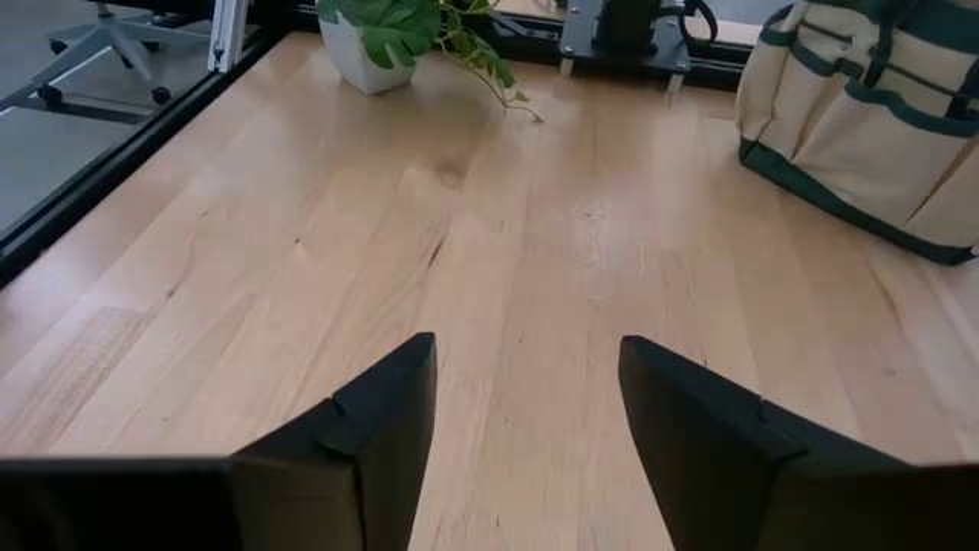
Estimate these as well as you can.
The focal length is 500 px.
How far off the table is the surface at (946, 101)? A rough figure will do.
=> ~10 cm
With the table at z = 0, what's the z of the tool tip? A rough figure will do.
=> ~13 cm
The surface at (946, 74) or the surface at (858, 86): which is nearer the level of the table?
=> the surface at (858, 86)
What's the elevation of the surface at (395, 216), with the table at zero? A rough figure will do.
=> ~0 cm
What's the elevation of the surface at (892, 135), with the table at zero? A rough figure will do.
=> ~7 cm
